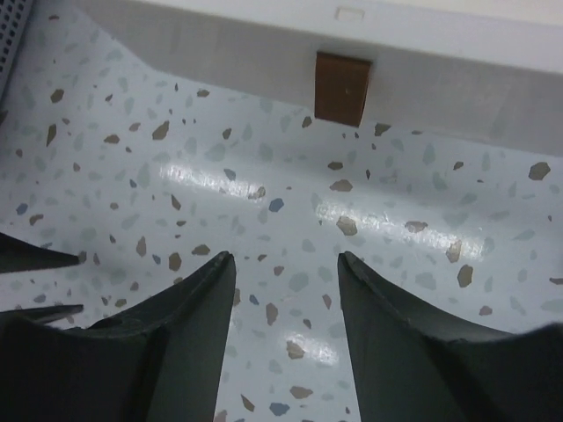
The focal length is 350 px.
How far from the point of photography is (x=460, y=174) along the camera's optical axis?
0.313 metres

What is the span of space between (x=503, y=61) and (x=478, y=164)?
0.768ft

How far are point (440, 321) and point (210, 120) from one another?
0.329 meters

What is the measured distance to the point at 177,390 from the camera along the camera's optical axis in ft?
0.247

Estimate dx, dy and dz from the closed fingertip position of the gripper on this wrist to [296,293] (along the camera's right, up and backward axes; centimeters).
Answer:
(0.9, -5.5, -18.1)

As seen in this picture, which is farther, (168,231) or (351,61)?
(168,231)

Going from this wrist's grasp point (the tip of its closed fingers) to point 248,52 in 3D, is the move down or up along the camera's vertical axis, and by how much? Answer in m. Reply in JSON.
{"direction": "up", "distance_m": 0.084}

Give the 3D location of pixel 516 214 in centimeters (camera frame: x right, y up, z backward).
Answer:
(20.1, 0.1, -30.2)

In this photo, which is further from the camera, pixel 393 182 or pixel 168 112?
pixel 168 112

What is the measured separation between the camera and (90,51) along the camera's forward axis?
38.9 centimetres

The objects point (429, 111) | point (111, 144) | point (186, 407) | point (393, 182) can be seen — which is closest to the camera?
point (186, 407)

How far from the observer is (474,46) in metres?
0.104

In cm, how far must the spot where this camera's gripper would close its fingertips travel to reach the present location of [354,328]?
4.5

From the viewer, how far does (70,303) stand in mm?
370

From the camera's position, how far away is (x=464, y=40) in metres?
0.104

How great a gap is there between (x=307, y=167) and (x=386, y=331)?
0.882 feet

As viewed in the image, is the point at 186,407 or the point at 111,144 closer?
the point at 186,407

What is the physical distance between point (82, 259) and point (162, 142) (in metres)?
0.154

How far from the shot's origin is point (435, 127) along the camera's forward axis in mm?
163

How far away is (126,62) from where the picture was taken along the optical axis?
1.247 feet

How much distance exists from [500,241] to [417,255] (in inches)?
2.86

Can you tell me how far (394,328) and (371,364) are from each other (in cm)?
2.6

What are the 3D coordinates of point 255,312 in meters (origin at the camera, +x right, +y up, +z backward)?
(-0.032, -0.093, -0.336)

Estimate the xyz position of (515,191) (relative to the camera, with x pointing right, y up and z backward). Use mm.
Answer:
(202, 22, -304)

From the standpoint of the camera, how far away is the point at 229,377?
1.100ft

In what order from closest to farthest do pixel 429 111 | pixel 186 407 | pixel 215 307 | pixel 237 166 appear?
pixel 186 407 → pixel 215 307 → pixel 429 111 → pixel 237 166

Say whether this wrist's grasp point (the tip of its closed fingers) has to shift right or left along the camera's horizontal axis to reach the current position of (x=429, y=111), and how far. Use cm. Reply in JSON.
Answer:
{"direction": "right", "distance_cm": 6.2}
